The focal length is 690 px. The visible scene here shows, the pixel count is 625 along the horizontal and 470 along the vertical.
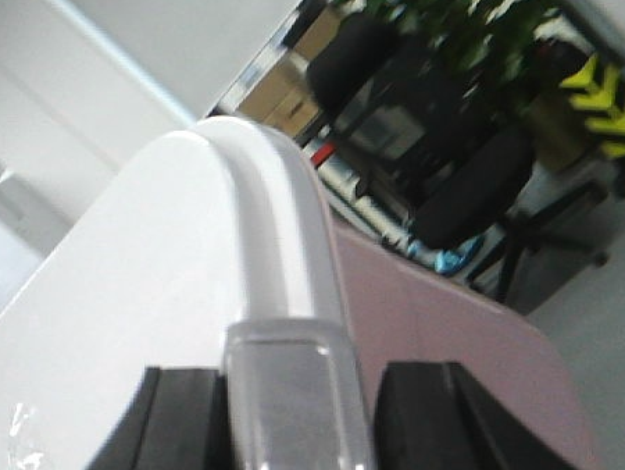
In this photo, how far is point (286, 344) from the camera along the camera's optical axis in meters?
0.110

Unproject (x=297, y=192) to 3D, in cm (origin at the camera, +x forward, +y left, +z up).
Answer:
(17.6, 0.4, 1.1)

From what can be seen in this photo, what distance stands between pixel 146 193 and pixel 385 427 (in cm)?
14.6

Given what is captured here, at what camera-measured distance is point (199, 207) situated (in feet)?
0.625

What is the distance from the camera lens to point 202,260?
0.178 metres

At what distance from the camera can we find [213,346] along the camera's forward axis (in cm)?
16.4

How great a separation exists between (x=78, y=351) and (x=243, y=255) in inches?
3.56

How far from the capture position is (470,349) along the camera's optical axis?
27.2 centimetres

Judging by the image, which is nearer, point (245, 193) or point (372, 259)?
point (245, 193)

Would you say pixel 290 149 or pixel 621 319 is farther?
pixel 621 319

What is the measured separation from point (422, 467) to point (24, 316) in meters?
0.217

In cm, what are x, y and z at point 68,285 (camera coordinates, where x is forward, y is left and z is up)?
(24.4, 8.7, -1.8)

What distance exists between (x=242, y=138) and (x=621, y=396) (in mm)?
1694

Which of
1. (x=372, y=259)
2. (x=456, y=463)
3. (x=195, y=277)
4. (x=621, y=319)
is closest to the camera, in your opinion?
(x=456, y=463)

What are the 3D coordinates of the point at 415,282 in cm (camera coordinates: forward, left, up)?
(27.8, -4.2, -1.9)

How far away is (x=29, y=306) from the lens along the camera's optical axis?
265 millimetres

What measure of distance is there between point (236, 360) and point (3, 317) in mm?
209

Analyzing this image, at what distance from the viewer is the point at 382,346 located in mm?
229

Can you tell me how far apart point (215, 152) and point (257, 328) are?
0.318 ft

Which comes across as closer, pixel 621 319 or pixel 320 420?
pixel 320 420

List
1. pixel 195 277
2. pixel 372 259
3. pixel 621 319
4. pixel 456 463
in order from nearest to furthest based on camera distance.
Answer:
pixel 456 463, pixel 195 277, pixel 372 259, pixel 621 319

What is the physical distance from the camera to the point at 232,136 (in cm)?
20.5

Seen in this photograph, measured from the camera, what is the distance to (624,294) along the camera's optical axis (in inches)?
79.03
